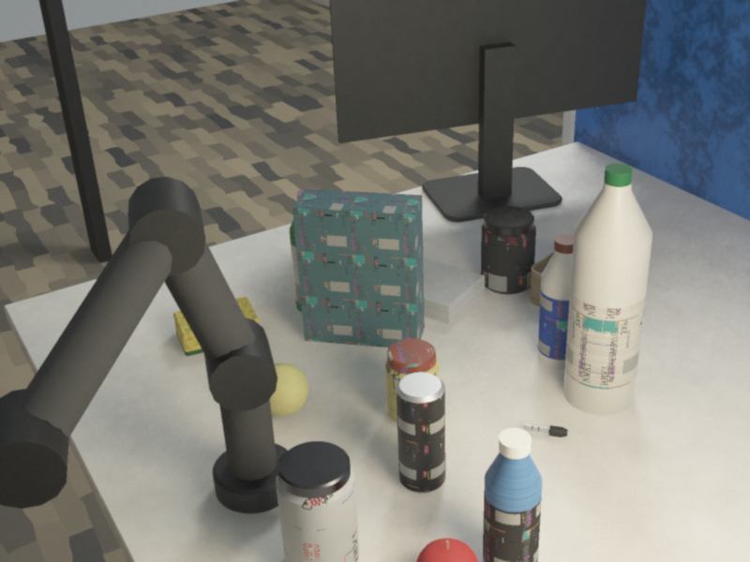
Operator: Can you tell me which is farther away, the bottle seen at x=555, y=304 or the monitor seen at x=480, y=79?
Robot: The monitor is further away.
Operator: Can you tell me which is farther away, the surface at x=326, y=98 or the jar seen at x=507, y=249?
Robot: The surface at x=326, y=98 is further away.
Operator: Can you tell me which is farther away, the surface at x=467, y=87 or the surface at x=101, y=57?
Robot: The surface at x=101, y=57 is further away.
